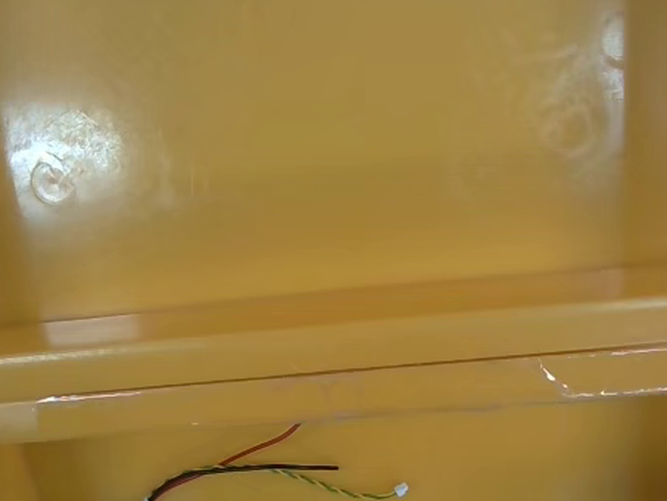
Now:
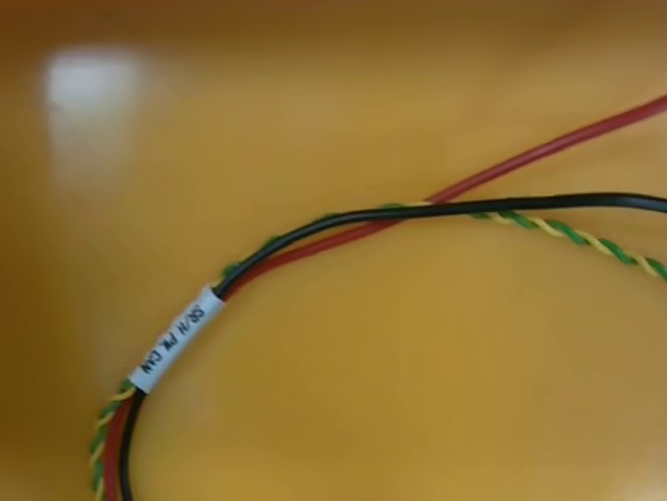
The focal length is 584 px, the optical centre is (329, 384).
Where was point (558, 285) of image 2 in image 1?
[272, 488]
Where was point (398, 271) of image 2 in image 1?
[215, 487]
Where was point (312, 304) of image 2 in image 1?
out of view
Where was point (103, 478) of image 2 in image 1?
out of view
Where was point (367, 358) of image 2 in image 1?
out of view
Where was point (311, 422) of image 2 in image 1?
out of view
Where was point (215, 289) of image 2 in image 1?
[149, 498]
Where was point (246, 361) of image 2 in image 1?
out of view
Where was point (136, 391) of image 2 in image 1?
out of view
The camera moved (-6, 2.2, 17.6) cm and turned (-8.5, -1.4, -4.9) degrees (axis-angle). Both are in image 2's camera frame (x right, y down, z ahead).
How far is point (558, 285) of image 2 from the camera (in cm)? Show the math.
In image 1: (272, 488)
Lens distortion: small
Without the rotation = (272, 488) rotated by (8.5, 1.4, 4.9) degrees = (282, 396)
Disparity in x = 282 - 558 = -276 px
Pixels from centre = 282 - 329 = -47 px
Depth = (focal length · move right - pixels from centre · move ahead) / disparity = (584 · (-6) - (-47) · 17.6) / (-276) = (-3504 - (-827.2)) / (-276) = -2676.8 / (-276) = 9.7 cm
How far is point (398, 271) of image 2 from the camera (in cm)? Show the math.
In image 1: (215, 487)
Lens distortion: small
Without the rotation = (215, 487) rotated by (8.5, 1.4, 4.9) degrees = (227, 390)
Disparity in x = 227 - 398 = -171 px
Pixels from centre = 227 - 329 = -102 px
Depth = (focal length · move right - pixels from centre · move ahead) / disparity = (584 · (-6) - (-102) · 17.6) / (-171) = (-3504 - (-1795.2)) / (-171) = -1708.8 / (-171) = 10.0 cm
